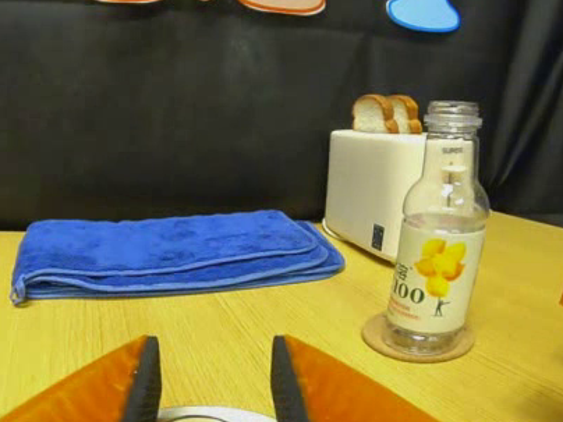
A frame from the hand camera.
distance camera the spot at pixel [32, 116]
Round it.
19in
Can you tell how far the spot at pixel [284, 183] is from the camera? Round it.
25in
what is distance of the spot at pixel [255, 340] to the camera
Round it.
13in
